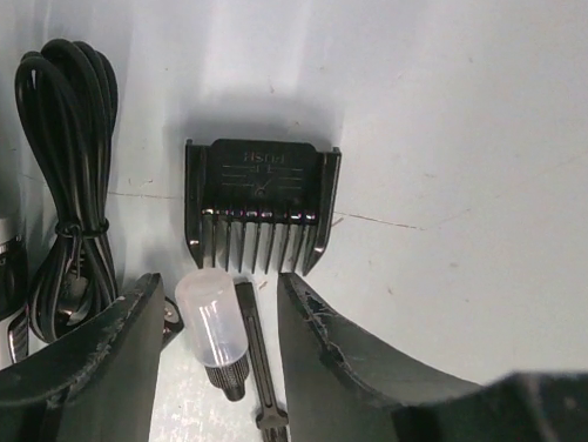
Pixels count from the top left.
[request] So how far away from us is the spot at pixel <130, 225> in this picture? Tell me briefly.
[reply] Roughly 17.2cm from the viewpoint.
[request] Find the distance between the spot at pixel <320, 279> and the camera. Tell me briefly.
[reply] About 18.8cm from the camera.
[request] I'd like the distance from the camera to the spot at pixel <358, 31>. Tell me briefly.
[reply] Somewhere near 15.9cm.
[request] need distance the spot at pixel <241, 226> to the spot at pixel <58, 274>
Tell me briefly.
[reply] Just about 6.3cm.
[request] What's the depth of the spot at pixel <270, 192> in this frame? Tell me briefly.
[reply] 16.2cm or so.
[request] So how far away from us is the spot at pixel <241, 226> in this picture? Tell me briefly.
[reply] About 16.9cm from the camera.
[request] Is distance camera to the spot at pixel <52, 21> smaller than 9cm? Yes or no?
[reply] no
